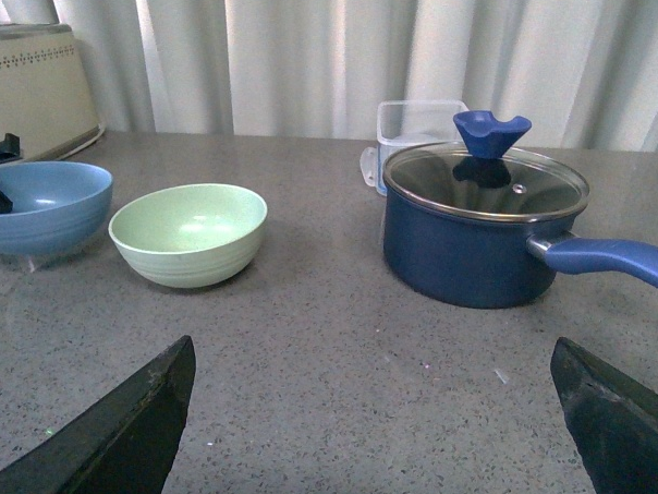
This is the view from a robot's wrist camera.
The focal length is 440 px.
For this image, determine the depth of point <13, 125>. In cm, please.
around 58.8 cm
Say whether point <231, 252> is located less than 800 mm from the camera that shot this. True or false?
true
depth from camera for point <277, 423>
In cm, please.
around 26.0 cm
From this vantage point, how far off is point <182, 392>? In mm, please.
around 91 mm
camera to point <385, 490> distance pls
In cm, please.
around 22.4 cm
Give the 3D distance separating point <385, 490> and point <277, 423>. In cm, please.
around 7.3 cm
